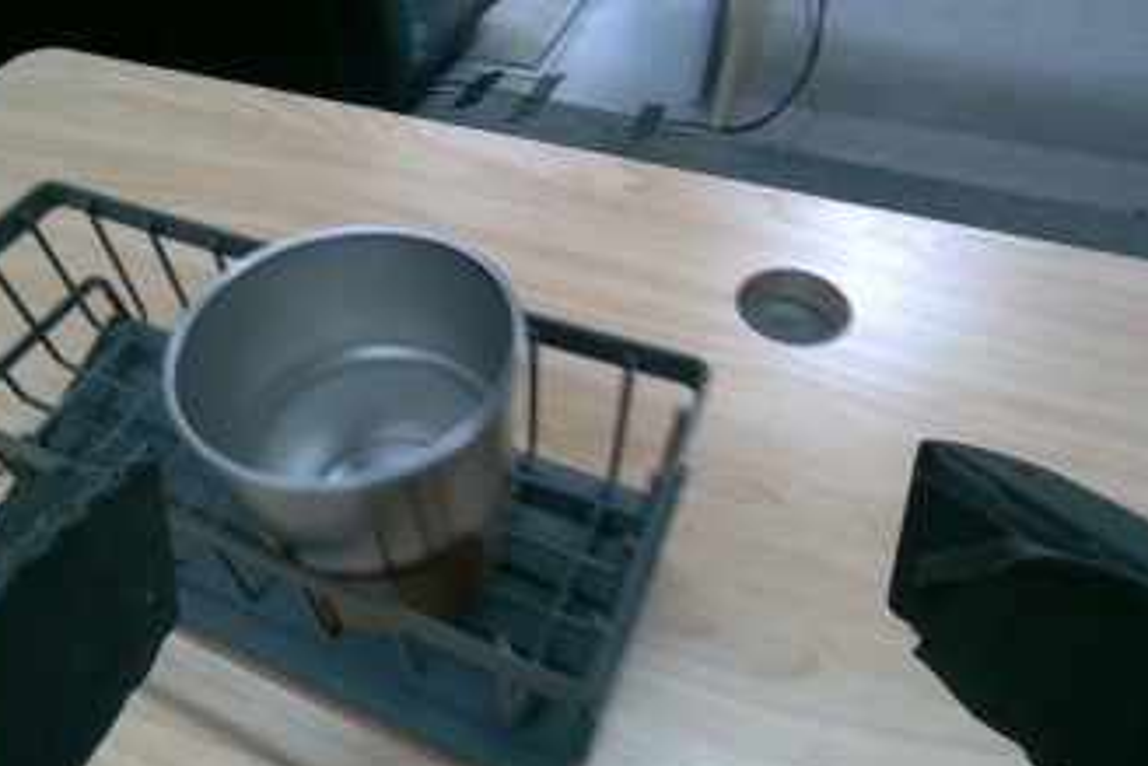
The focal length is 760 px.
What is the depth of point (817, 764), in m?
0.226
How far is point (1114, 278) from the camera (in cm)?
33.8
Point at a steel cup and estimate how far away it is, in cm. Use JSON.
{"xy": [344, 400], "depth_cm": 22.4}
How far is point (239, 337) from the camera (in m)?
0.202
